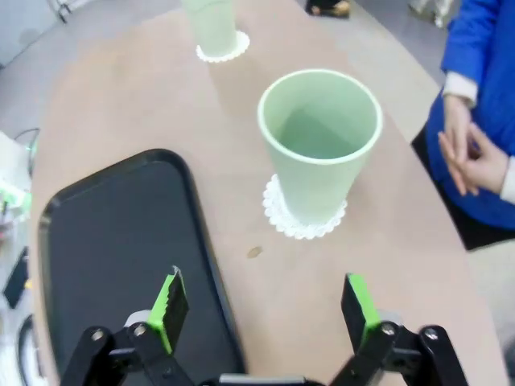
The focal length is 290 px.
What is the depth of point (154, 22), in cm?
54.1
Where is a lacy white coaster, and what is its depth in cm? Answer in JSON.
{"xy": [285, 223], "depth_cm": 32.7}
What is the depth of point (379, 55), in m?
1.586
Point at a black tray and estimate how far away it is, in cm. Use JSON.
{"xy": [115, 229], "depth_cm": 34.6}
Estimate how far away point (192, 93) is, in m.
0.424
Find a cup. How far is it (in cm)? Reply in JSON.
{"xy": [320, 118], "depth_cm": 24.6}
